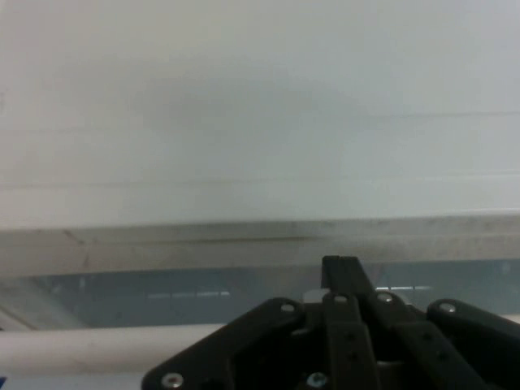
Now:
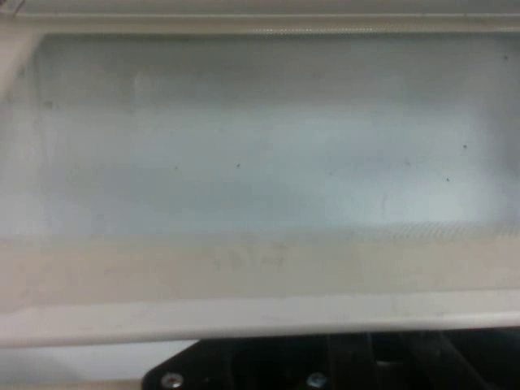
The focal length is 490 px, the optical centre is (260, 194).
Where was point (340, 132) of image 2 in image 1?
out of view
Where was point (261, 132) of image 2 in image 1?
out of view
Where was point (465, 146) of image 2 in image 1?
out of view
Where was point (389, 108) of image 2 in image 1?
out of view
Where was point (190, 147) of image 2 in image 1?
out of view
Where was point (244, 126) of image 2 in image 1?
out of view
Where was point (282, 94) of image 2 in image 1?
out of view
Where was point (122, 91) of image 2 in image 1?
out of view
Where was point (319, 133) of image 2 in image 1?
out of view
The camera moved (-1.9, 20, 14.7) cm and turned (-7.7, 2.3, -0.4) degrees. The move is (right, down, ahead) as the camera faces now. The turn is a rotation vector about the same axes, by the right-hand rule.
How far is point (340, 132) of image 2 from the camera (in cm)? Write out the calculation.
In image 1: out of view, so can't triangulate
Depth by eye ≈ 32.8 cm
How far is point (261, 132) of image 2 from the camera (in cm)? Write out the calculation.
In image 1: out of view, so can't triangulate
Depth by eye ≈ 32.6 cm
